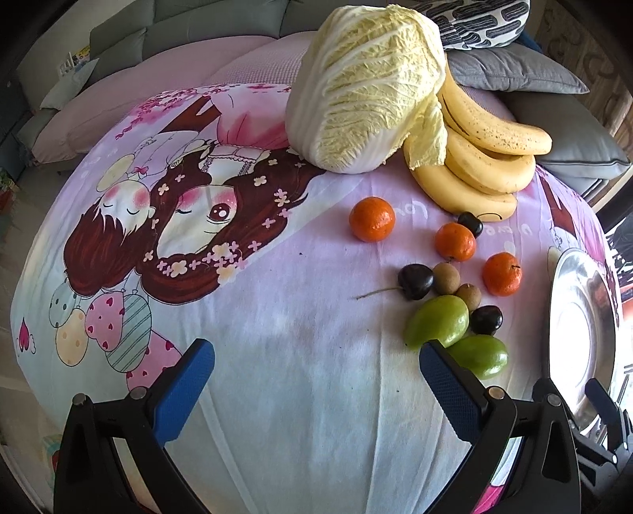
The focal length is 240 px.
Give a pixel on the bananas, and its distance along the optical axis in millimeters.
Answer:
(482, 158), 187 millimeters

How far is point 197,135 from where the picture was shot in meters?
0.273

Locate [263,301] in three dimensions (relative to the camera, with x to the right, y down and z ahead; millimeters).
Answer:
(-43, 25, 197)

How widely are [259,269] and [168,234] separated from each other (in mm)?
116

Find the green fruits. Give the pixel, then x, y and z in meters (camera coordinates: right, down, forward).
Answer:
[437,320], at (0.094, 0.038, 0.168)

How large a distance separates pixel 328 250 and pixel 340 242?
0.013 m

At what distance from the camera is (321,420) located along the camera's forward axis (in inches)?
6.37

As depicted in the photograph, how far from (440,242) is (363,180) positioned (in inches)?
4.14

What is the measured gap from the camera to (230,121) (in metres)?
0.291

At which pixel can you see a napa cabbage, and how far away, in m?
(364, 86), 0.131 m

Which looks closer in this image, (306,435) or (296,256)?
(306,435)

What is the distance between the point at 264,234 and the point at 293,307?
0.248ft

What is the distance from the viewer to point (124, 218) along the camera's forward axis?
22.3 cm

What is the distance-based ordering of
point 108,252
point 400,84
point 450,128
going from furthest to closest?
point 108,252 > point 450,128 > point 400,84

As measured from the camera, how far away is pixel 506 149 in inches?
6.95

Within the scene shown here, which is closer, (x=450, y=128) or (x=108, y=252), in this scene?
(x=450, y=128)

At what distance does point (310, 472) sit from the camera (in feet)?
0.469

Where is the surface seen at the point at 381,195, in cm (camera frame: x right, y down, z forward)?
(6.9, -8.0, 23.8)

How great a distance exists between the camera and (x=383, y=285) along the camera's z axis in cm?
20.4

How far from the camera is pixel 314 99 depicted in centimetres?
15.8
